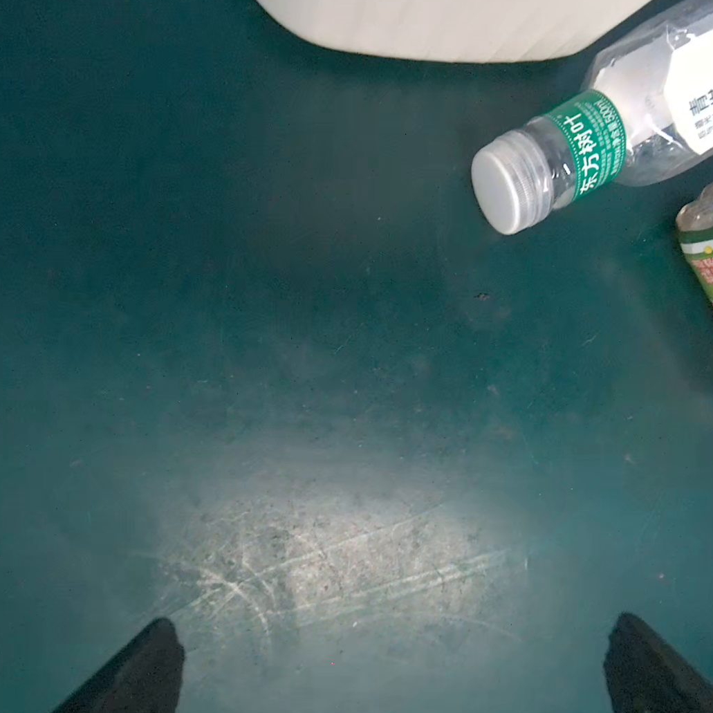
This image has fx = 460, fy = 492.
<question>Where does the white cap at (509, 168) sit, left or right, with respect to the gripper?</question>
<answer>right</answer>
<question>you need to point at the white cap at (509, 168) - up or down in your camera picture?</question>
<answer>up</answer>
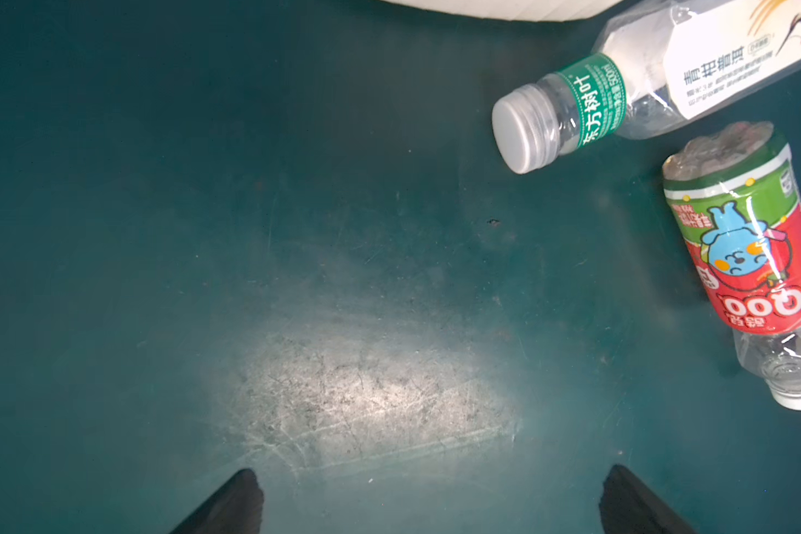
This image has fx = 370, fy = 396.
<question>Where does the white cap at (526, 128) sit, left or right, with respect to the gripper?</question>
<answer>right</answer>
<question>you need to point at the white cap at (526, 128) - up or down in your camera picture?</question>
<answer>up</answer>
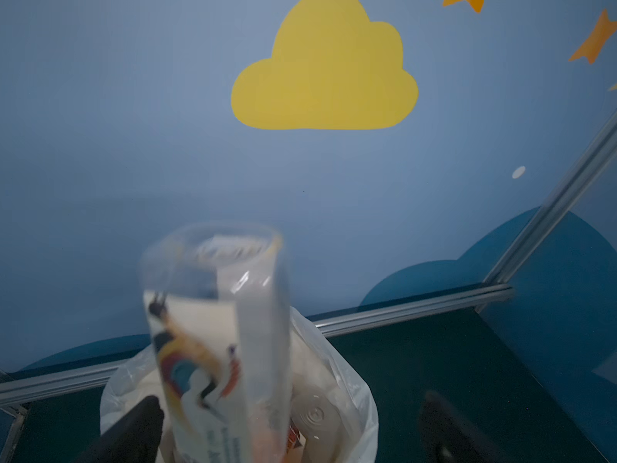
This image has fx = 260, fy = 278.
<question>Where does the white bag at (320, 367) sit, left or right, with respect to the gripper?</question>
<answer>right</answer>
